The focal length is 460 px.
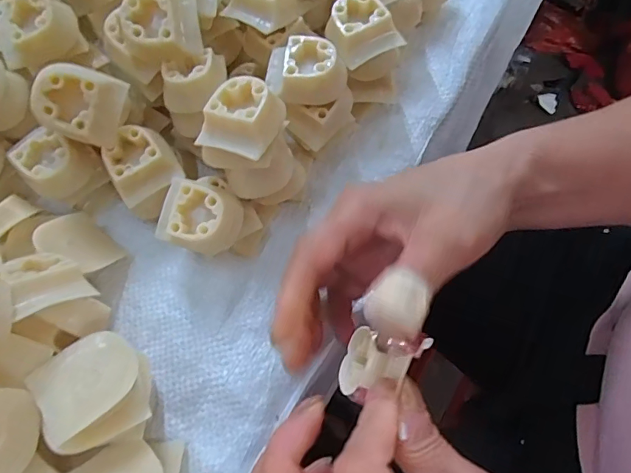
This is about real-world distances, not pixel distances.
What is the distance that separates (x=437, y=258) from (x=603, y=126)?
128 millimetres

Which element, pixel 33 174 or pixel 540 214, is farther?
pixel 33 174

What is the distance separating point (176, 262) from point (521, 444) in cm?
28.4

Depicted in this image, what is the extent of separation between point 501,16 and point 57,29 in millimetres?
313

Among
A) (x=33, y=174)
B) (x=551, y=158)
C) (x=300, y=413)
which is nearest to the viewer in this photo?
(x=300, y=413)

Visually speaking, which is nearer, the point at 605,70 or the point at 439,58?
the point at 439,58

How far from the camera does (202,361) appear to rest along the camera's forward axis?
26.3 cm

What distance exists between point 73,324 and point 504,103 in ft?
3.809

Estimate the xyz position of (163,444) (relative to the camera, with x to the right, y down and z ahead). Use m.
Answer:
(-0.080, 0.110, 0.244)

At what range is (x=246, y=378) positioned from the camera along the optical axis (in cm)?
25.7

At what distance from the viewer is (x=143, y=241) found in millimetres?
293

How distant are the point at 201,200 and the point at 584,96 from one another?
1206 millimetres

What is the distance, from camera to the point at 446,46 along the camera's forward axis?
33.8cm

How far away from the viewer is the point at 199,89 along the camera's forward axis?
265 mm

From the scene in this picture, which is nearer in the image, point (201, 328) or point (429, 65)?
point (201, 328)

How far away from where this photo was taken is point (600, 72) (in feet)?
3.823

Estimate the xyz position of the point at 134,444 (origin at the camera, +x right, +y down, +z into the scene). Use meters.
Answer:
(-0.088, 0.101, 0.224)

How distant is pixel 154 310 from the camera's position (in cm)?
27.8

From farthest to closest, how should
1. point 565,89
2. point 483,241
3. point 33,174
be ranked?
point 565,89 → point 33,174 → point 483,241

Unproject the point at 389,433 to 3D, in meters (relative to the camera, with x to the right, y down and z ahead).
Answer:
(0.026, 0.070, 0.163)

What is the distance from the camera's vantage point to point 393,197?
0.200 meters

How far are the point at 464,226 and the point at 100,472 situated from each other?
0.200m

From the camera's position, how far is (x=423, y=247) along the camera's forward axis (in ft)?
0.609
